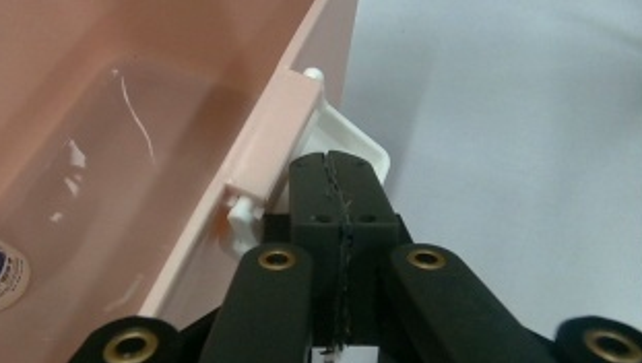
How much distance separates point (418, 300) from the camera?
0.216 feet

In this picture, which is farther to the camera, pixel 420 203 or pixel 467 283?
pixel 420 203

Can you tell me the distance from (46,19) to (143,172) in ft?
0.299

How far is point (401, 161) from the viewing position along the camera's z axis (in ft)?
0.801

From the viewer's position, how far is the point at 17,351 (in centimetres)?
18.3

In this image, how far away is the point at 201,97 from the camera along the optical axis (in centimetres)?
26.0

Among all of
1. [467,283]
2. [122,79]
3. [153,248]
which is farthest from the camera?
[122,79]

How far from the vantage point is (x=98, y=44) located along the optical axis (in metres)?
0.257

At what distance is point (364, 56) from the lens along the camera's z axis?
0.283m

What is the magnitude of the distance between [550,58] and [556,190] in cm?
9.8

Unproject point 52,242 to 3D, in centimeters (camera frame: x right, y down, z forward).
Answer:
(-13.1, 3.0, 21.0)

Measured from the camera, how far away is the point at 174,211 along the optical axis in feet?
0.727

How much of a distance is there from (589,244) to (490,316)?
195 millimetres

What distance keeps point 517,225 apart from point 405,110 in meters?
0.087

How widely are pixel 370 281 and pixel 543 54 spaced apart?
266 mm

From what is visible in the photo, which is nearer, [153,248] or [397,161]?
[153,248]

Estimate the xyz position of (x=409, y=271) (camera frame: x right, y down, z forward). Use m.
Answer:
(0.014, 0.014, 0.072)

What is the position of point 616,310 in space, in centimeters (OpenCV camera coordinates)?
(13.4, 5.9, 20.8)

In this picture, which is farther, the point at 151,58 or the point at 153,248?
the point at 151,58

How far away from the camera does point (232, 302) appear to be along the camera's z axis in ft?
0.210

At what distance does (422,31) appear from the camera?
0.972 ft

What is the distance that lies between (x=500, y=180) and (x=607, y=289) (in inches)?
2.77

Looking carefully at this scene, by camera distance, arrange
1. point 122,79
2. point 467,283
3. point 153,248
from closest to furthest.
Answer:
point 467,283, point 153,248, point 122,79
